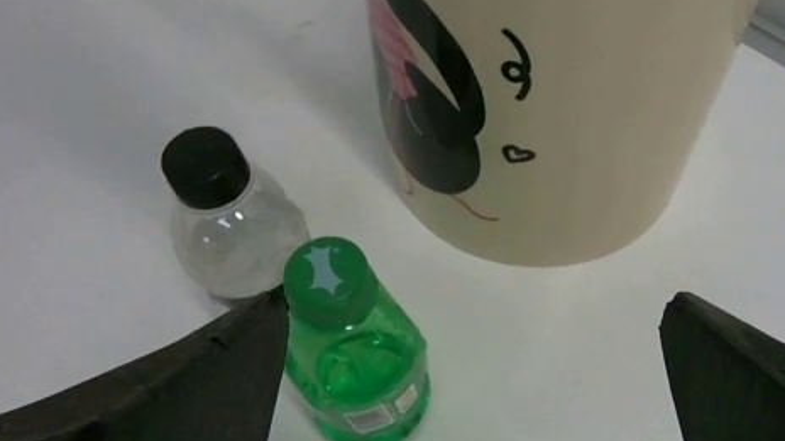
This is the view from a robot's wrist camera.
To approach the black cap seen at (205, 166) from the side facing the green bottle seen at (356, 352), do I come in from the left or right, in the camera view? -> right
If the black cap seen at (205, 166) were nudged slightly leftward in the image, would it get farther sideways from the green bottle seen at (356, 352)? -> yes
